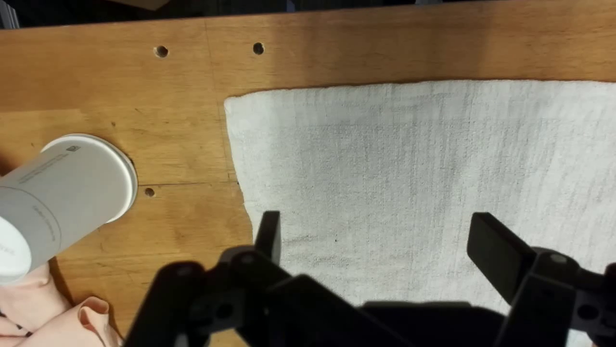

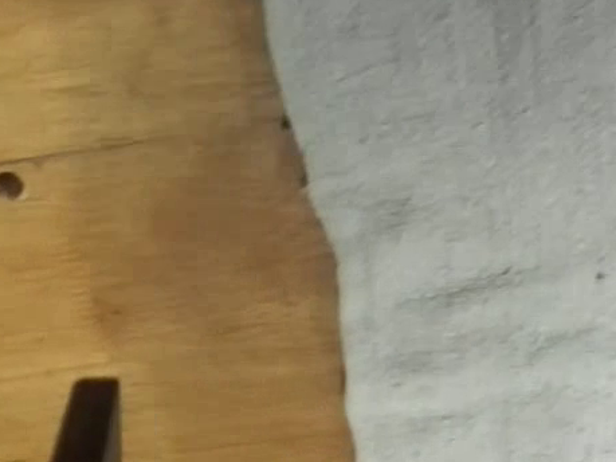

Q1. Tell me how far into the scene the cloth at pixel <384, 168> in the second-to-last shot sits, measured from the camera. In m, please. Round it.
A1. 0.33 metres

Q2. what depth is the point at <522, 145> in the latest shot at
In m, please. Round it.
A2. 0.31 metres

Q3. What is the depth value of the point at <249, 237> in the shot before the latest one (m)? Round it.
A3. 0.36 metres

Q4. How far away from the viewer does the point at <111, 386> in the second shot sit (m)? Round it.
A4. 0.15 metres

